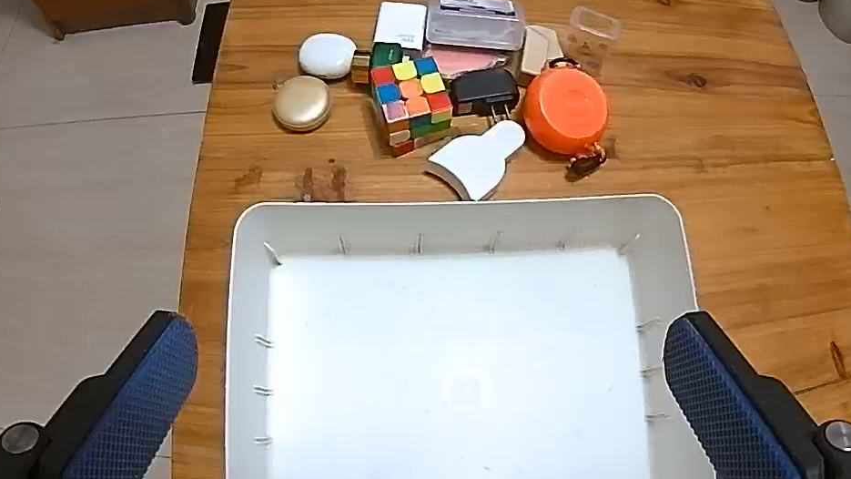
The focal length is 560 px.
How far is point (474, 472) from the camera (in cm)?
36.3
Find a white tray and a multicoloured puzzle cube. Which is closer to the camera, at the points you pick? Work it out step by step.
White tray: pixel (447, 389), depth ≈ 39.1 cm
Multicoloured puzzle cube: pixel (411, 96), depth ≈ 44.4 cm
Comparison: 39.1 < 44.4
Closer: white tray
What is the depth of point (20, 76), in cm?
128.3
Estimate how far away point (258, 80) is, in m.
0.509
